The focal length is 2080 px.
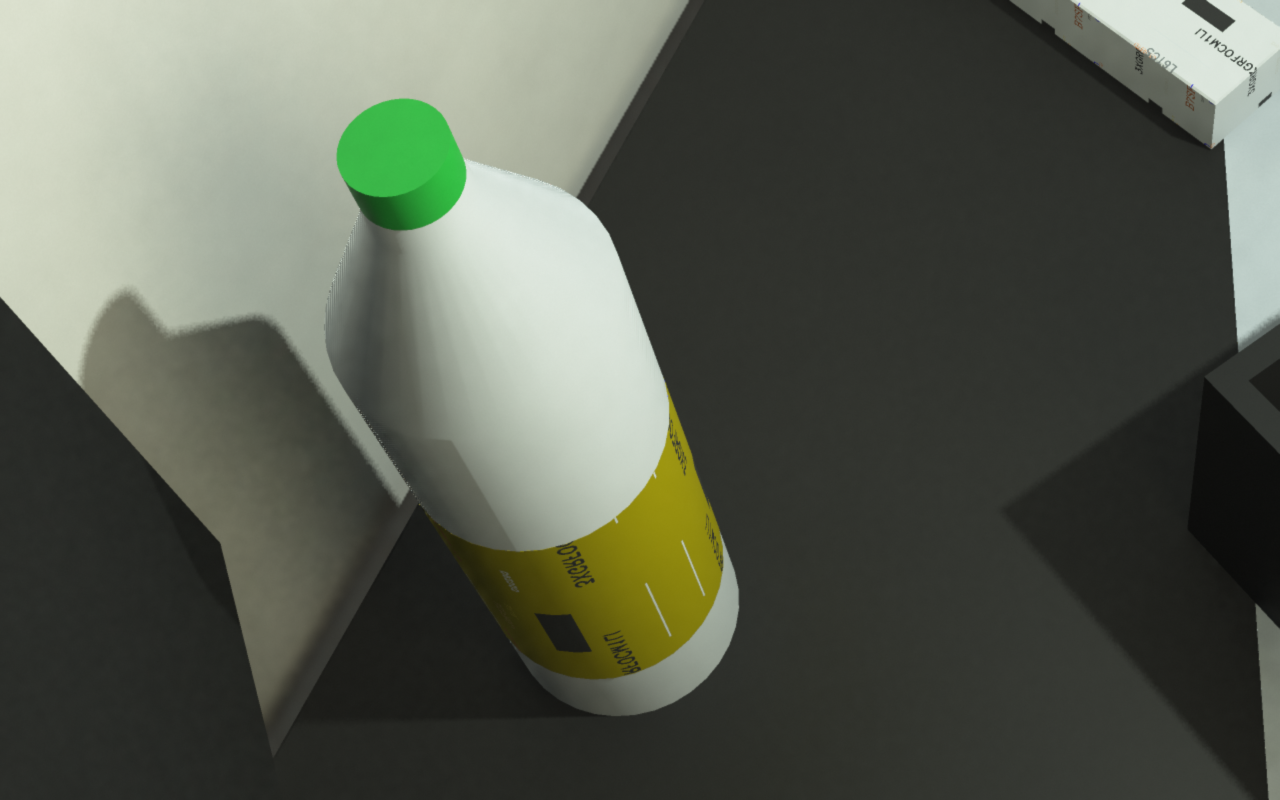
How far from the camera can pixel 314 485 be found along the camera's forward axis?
79.4 cm

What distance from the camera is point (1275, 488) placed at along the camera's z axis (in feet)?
2.194

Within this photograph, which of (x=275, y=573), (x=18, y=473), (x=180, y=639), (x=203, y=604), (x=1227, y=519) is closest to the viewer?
(x=18, y=473)

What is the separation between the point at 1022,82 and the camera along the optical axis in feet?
2.870

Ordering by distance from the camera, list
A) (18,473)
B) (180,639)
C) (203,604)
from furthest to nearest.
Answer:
(203,604), (180,639), (18,473)

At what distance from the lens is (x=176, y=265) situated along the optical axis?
2.184 feet

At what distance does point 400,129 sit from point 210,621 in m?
0.216

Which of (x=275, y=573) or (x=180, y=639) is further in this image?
(x=275, y=573)

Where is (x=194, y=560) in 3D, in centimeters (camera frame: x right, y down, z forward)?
(-14.6, 5.3, 68.2)

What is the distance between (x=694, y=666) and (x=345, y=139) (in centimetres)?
29.9

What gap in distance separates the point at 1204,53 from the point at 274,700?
0.449 m

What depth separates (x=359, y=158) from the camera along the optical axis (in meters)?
0.527

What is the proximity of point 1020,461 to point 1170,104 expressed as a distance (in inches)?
6.56

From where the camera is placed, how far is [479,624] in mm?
805

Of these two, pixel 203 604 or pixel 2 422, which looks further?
pixel 203 604

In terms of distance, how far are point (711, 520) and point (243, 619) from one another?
0.604ft

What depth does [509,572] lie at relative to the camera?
66.0 cm

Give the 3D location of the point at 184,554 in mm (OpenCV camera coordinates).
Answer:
(-147, 50, 672)

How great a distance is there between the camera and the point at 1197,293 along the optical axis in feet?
2.671

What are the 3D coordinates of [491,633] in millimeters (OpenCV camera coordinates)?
(-57, 90, 802)

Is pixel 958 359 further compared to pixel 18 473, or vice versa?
pixel 958 359

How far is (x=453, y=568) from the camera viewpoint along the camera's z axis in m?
0.818

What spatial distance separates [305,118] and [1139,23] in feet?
1.137
